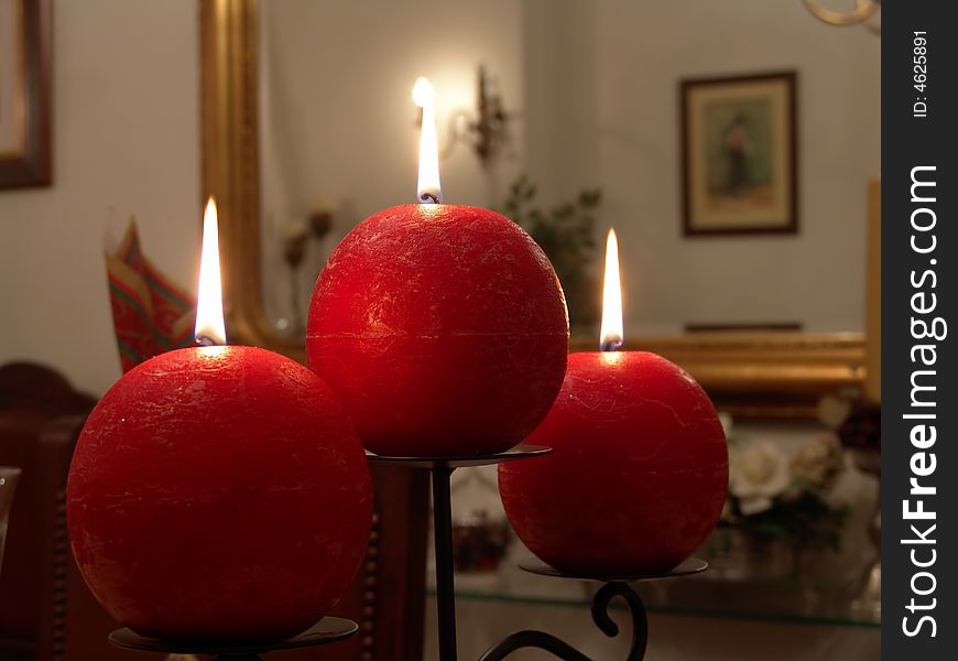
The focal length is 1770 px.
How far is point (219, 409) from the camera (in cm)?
58.1
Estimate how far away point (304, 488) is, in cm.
58.3
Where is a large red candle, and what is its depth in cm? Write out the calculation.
Pixel: (219, 497)
Endpoints: (67, 517), (368, 474)
Span in the image = sqrt((368 - 67)**2 + (517 - 474)**2) = 304 px
Physical span ~ 10.0 cm
Depth = focal length * physical span / span in the image = 1770 * 10.0 / 304 = 58.2 cm
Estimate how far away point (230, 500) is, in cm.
57.7
